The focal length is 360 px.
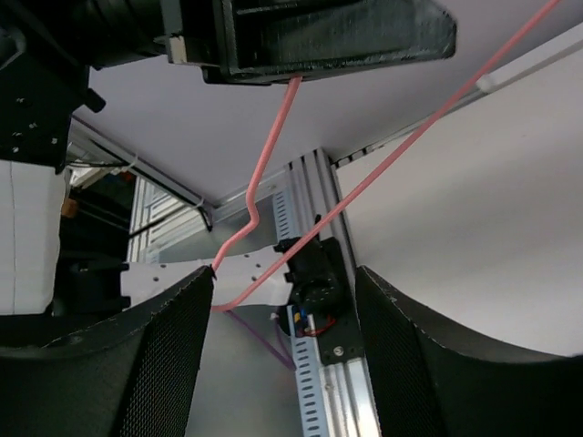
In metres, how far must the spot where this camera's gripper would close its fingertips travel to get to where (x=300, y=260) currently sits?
0.319

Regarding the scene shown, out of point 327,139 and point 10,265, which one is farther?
point 327,139

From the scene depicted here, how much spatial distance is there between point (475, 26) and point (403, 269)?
0.388m

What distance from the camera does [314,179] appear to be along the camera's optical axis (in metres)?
0.695

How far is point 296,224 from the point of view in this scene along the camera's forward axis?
675 millimetres

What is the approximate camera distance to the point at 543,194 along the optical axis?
0.468m

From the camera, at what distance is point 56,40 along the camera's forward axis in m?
0.195

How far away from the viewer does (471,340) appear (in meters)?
0.075

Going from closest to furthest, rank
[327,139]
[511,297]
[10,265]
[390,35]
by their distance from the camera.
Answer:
[390,35] < [10,265] < [511,297] < [327,139]

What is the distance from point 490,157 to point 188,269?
457 millimetres

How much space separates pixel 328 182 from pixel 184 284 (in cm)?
57.3

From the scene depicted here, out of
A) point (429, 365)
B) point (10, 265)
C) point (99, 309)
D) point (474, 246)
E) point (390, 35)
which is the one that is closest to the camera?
point (429, 365)

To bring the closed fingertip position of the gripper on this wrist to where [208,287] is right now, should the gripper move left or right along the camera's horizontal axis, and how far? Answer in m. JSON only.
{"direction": "left", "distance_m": 0.028}

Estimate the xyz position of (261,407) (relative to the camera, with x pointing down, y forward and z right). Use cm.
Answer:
(29.7, 56.7, -4.7)

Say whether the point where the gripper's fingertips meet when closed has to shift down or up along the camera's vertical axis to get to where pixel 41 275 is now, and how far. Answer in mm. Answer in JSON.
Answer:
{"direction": "down", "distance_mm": 26}

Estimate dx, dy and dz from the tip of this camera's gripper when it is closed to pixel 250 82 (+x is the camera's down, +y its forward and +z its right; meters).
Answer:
(-0.080, 0.004, -0.014)

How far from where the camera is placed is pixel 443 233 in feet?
1.709

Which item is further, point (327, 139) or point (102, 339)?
point (327, 139)

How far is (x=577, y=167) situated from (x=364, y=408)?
423 mm

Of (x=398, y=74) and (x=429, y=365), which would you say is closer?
(x=429, y=365)

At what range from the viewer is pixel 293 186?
0.718 metres

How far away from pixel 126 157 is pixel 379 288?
646mm

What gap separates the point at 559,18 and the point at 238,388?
78.0 centimetres

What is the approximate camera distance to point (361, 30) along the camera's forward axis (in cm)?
12.8

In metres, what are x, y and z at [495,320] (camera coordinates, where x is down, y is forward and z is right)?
(0.124, 0.441, 0.254)

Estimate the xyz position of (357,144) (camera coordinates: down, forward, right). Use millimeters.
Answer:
(-158, 728, 135)

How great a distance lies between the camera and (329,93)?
2.026ft
